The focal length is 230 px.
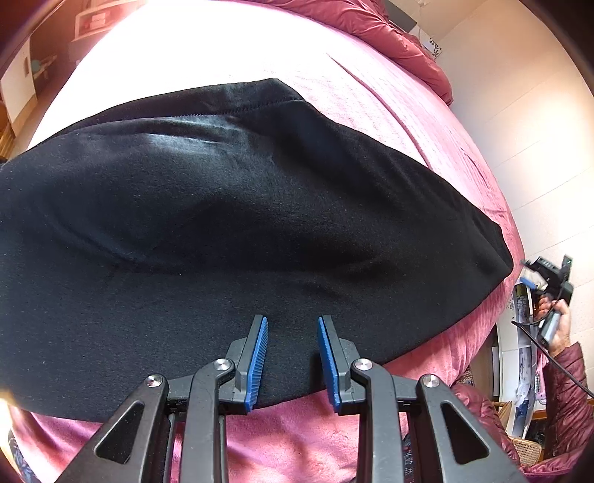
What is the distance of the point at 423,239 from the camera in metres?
0.199

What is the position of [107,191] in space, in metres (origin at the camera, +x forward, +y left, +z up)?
(0.090, 0.100, 0.037)

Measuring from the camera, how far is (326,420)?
5.10 inches

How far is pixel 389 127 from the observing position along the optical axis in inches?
10.71

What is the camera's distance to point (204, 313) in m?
0.117

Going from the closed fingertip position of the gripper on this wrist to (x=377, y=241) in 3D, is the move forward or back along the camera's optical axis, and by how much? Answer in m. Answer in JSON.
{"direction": "forward", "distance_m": 0.039}

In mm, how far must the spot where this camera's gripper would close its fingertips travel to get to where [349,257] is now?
62

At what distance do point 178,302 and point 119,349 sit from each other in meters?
0.045

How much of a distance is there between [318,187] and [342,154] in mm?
38

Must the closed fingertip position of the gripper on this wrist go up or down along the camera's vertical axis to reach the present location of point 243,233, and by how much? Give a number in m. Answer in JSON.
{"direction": "up", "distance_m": 0.050}

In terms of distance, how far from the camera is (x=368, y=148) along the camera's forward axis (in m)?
0.185

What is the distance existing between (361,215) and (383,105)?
288mm

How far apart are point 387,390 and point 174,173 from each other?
0.460ft

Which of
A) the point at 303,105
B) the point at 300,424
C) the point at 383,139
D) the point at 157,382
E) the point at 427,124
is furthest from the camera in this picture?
the point at 427,124

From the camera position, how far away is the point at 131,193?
9.6cm

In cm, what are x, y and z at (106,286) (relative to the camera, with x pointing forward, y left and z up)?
(9.6, 10.3, -1.5)

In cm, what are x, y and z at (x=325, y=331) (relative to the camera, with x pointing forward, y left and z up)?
(10.7, -1.6, -3.4)

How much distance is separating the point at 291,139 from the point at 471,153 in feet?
2.740

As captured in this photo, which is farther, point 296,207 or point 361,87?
point 361,87

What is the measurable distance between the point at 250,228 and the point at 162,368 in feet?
0.306

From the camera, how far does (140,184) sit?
99 millimetres

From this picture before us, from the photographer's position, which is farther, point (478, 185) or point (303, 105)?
point (478, 185)

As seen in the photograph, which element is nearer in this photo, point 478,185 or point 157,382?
point 157,382

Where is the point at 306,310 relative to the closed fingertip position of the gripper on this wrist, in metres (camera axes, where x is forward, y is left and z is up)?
(0.010, -0.009, 0.004)

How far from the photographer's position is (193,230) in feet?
0.386

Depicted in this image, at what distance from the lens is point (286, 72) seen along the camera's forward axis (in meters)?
0.220

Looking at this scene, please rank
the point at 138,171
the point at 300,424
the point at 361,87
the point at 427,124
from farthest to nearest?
1. the point at 427,124
2. the point at 361,87
3. the point at 300,424
4. the point at 138,171
